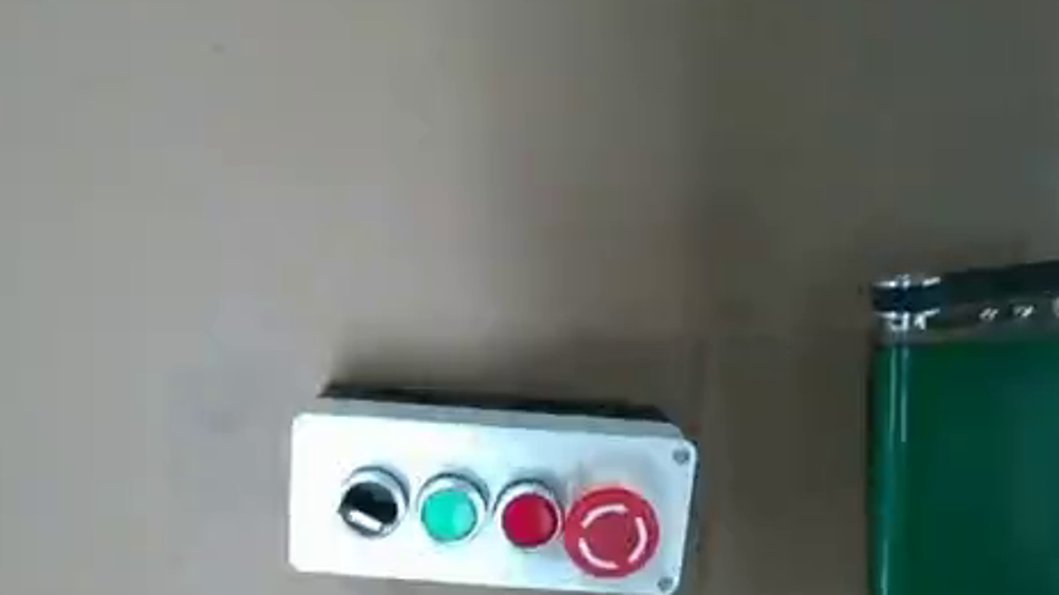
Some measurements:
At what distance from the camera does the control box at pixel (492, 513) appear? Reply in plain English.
The control box at pixel (492, 513) sits 372 millimetres from the camera.
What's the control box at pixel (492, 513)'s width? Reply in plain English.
The control box at pixel (492, 513) is roughly 74 millimetres across.
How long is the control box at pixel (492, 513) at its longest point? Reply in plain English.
Tip to tip, the control box at pixel (492, 513) measures about 171 millimetres.
